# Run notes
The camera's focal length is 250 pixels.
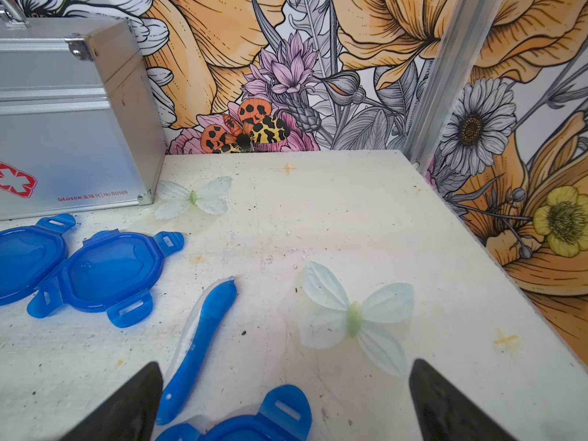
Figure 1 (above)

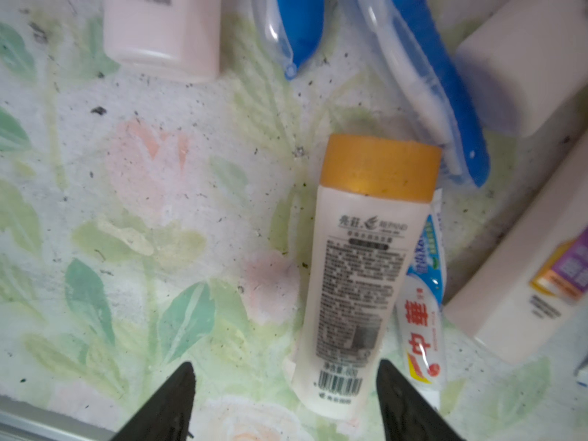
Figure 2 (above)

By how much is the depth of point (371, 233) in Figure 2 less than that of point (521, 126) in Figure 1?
22.2 centimetres.
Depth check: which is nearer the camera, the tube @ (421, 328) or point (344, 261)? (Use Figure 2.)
Point (344, 261).
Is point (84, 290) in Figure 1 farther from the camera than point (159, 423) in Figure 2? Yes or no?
Yes.
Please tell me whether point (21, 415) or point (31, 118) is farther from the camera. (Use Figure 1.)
Point (31, 118).
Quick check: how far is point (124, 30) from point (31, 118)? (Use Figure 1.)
14.3 centimetres.
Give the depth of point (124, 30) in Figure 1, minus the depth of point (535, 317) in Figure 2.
18.5 centimetres.
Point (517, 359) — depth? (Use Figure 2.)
11.0 centimetres.
